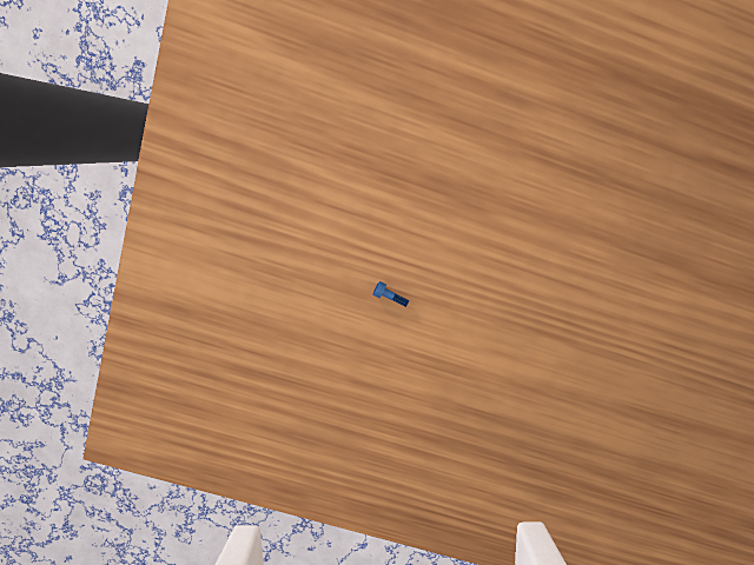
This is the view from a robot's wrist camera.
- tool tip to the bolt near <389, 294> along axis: 217 millimeters
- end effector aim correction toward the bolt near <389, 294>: 4 millimeters right; 7 millimeters up
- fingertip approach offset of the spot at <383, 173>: 224 millimeters
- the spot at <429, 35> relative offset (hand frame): 28 millimeters right; 176 millimeters up; 222 millimeters forward
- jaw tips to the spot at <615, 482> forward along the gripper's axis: 232 millimeters
